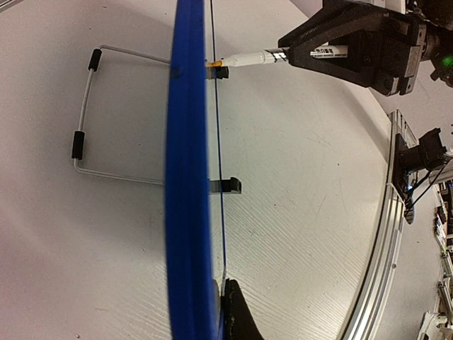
(1) Horizontal alignment with the marker requires moving which way, left or right?
Solution: Right.
(2) Quick check: fingertips to the marker, along the approach axis, how far? (in cm)
Solution: 11.5 cm.
